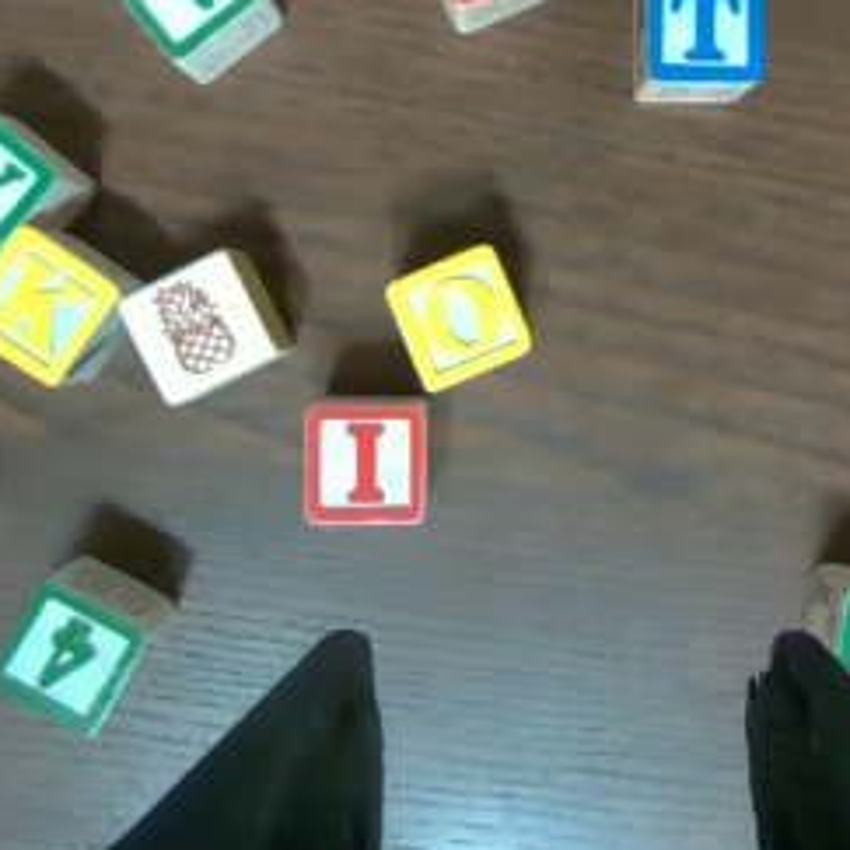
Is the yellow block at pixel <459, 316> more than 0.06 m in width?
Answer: No.
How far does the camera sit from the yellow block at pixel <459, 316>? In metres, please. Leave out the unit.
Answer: 0.289
